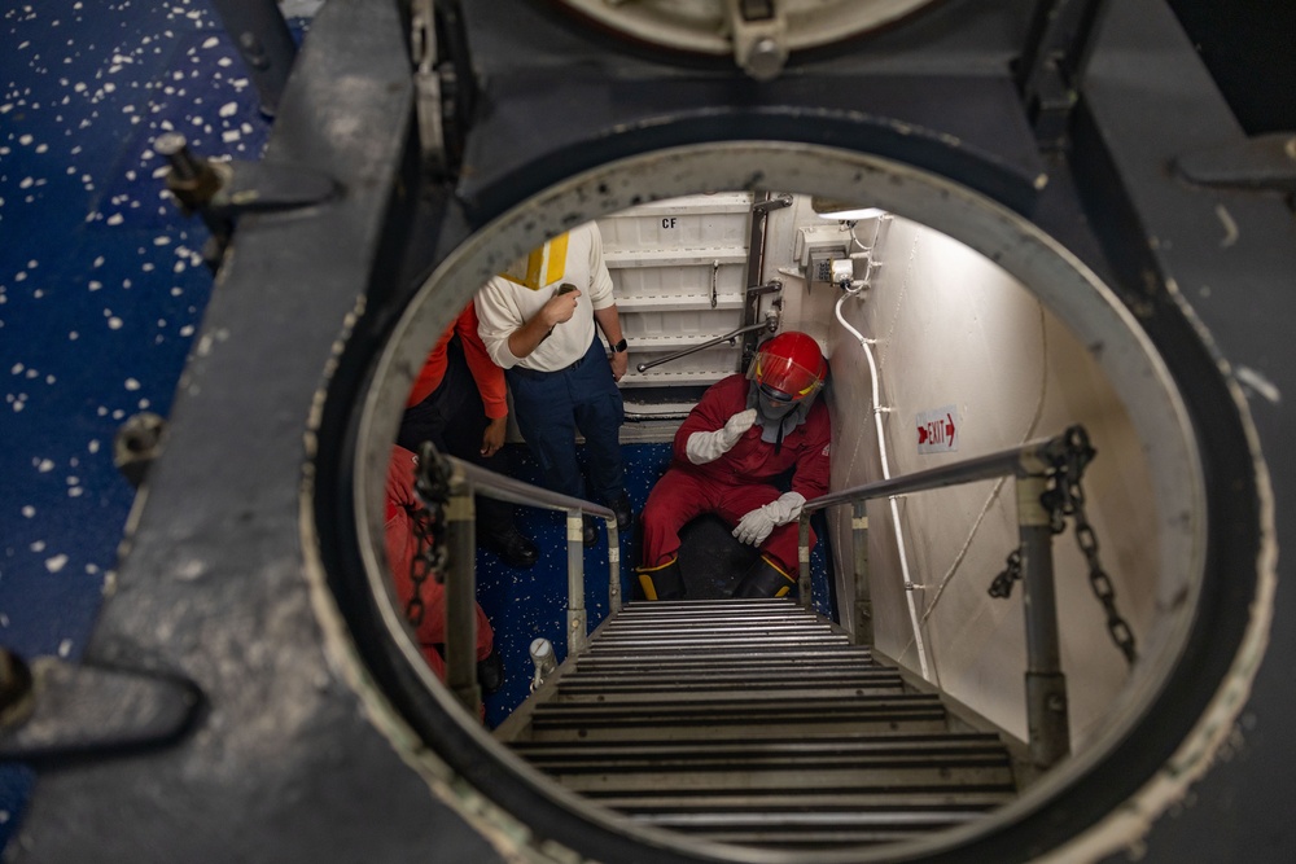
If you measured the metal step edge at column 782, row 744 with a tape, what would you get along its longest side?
0.65 metres
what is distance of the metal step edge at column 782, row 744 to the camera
1.16 metres
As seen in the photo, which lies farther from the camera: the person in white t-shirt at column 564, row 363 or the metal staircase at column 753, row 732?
The person in white t-shirt
